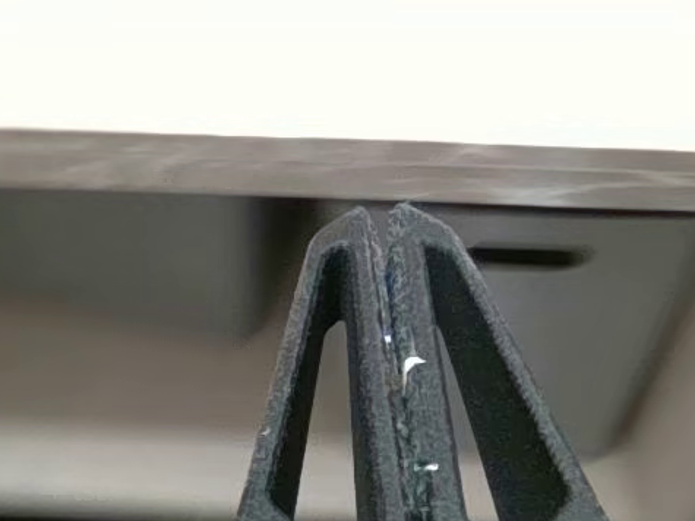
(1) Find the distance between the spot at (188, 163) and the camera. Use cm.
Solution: 45.1 cm
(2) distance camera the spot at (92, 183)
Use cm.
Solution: 46.2 cm
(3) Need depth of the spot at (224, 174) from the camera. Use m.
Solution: 0.454 m
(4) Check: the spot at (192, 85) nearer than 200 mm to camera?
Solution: nope
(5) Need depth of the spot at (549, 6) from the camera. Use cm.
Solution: 52.7 cm
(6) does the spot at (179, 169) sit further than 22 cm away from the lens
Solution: yep
